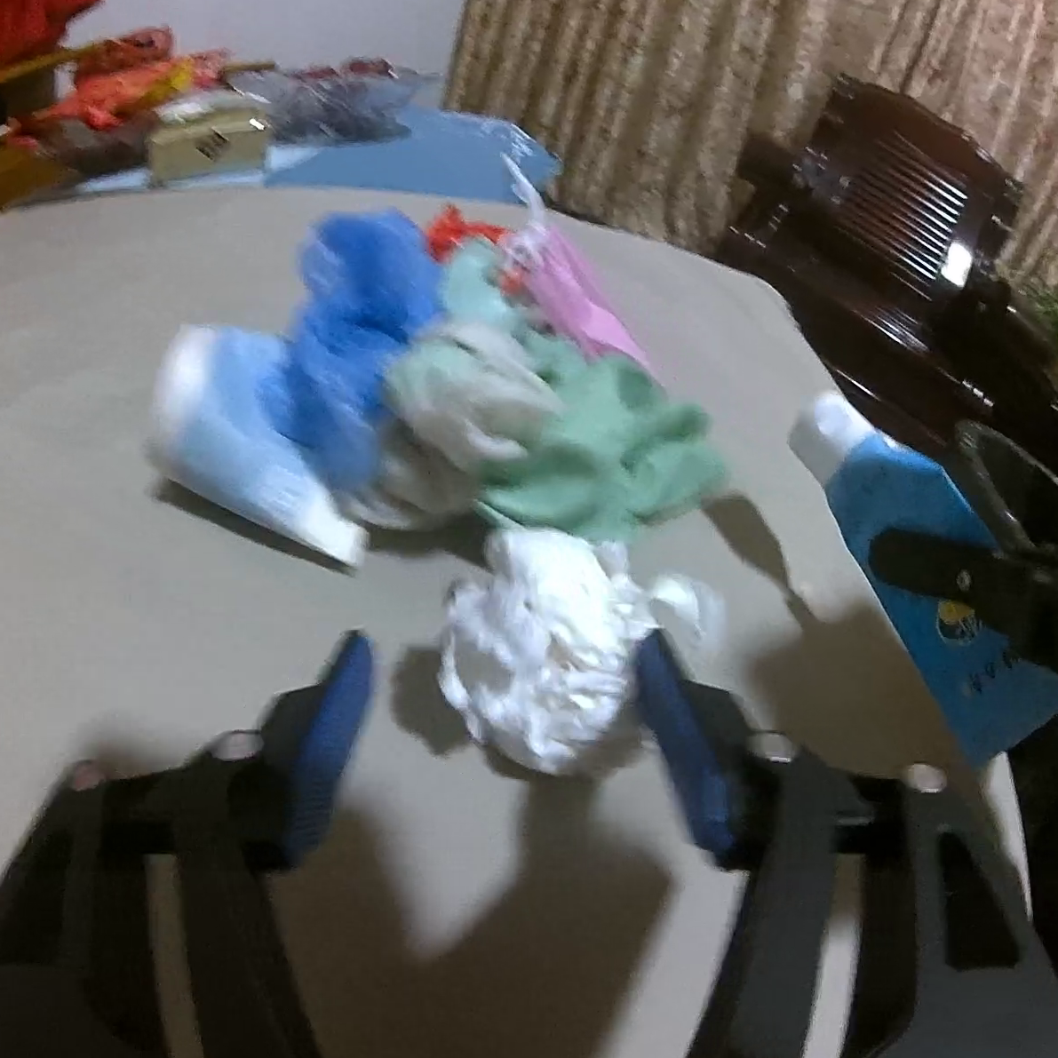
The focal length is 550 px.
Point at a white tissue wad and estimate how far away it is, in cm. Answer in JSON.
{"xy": [538, 646], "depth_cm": 11.0}
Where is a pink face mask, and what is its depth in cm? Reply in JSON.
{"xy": [558, 276], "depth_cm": 18.7}
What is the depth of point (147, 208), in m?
0.332
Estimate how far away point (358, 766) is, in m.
0.122
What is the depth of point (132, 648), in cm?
12.5
